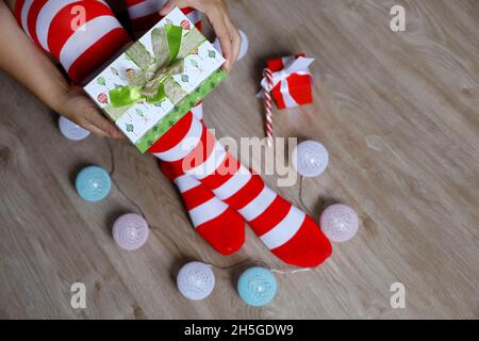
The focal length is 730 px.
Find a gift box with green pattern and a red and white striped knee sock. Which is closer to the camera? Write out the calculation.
Gift box with green pattern: at (158, 79), depth ≈ 96.6 cm
Red and white striped knee sock: at (243, 194), depth ≈ 119.9 cm
Compare the depths: 96.6 < 119.9
Closer: gift box with green pattern
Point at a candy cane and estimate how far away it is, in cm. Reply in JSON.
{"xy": [268, 106], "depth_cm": 122.9}
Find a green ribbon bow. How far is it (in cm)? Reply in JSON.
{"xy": [157, 68], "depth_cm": 97.8}
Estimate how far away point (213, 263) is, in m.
1.22
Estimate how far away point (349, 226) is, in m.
1.19
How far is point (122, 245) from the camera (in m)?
1.21
